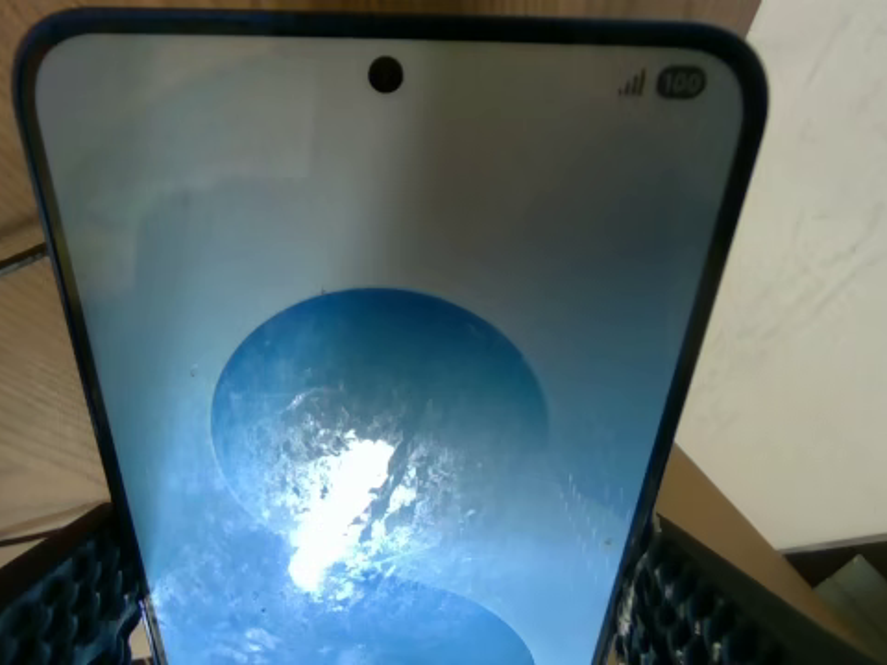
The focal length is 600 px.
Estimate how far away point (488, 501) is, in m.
0.083
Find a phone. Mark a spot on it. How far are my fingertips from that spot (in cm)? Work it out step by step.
Where the fingertips would meet: pixel (381, 545), depth ≈ 9.5 cm
Phone: pixel (388, 211), depth ≈ 6.7 cm
Forward = object depth − fingertip depth = 6.7 − 9.5 = -2.8 cm
Right of the fingertips ≈ 0.1 cm
Down from the fingertips ≈ -4.7 cm
Distance = √(forward² + right² + down²) = √((-2.8)² + 0.1² + (-4.7)²) = 5.5 cm
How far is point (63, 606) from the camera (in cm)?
7.8
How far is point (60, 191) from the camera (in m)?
0.067
